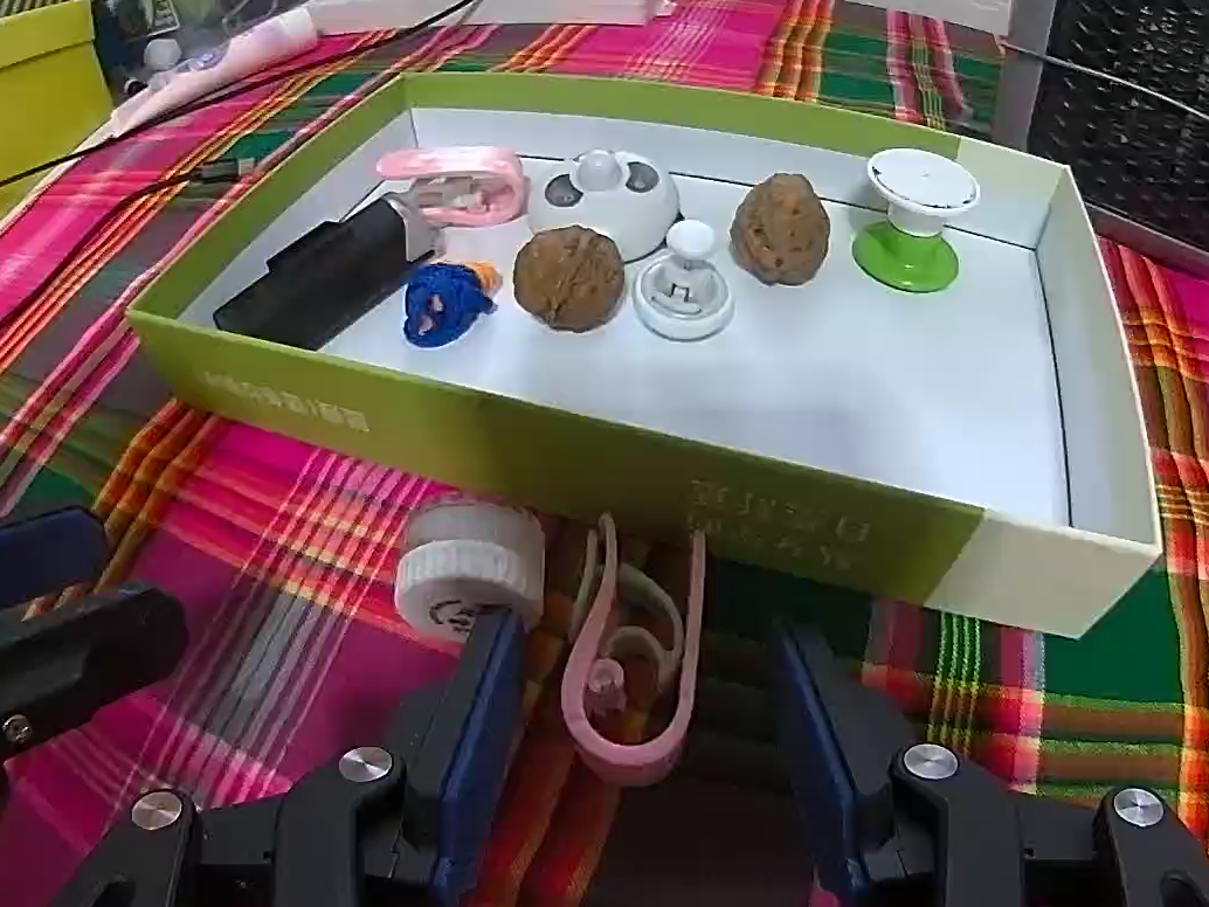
1. Camera's view: is leftward or rightward the way to push the white knob so it ends up touching the grey heater?
rightward
2. In the camera view, does sliding the white cap located at (470,567) toward the grey heater mean moving it right or left?
right
3. With image rows numbered from the top starting at zero, is the row number of the white knob larger than that of the white cap located at (470,567)?
no
4. Suppose someone at the camera is told the pink clip is rightward of the white knob. Were they told the truth?
no
5. Is the strip of image to the left of the green-footed stand located at (913,217) wider than the strip to its right?
yes
